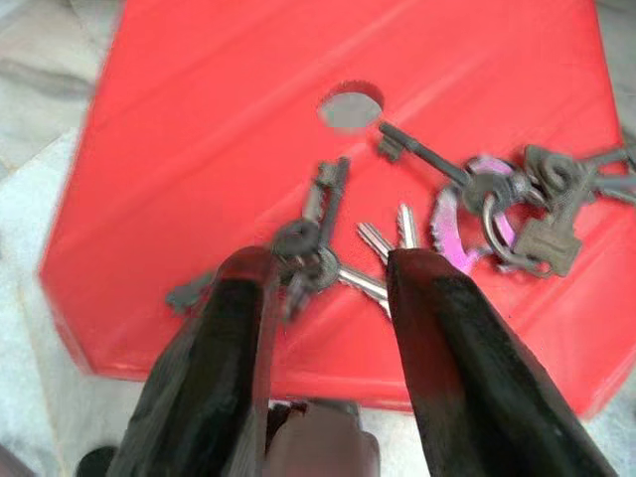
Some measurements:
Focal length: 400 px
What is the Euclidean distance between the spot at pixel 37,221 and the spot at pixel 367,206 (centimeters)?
Roughly 68.6 centimeters in a straight line.

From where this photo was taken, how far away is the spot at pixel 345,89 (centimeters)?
19.5 centimeters or so.

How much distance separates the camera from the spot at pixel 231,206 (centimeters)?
Maybe 17.7 centimeters.

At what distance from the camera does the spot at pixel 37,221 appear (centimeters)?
I'd say 66.5 centimeters.

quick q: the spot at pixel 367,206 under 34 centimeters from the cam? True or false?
true

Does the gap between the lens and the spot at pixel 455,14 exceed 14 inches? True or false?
false

